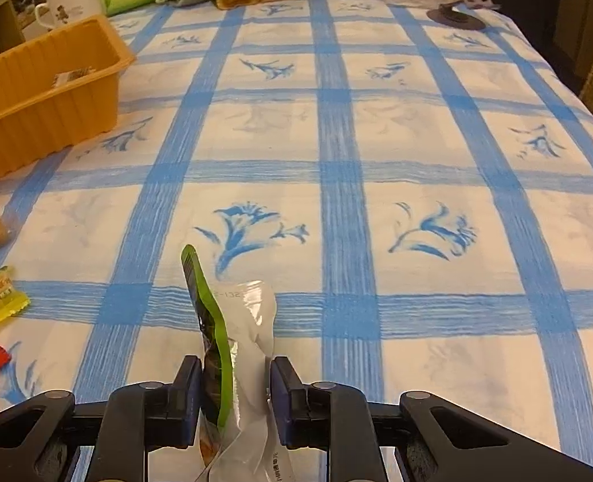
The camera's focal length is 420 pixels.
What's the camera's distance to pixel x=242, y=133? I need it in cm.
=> 32.5
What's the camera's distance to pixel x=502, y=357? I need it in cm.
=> 19.1
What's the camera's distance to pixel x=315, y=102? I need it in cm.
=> 35.4
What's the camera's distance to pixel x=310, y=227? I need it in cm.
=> 25.3
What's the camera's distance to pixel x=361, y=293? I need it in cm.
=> 22.0
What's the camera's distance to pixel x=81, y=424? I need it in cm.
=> 7.6
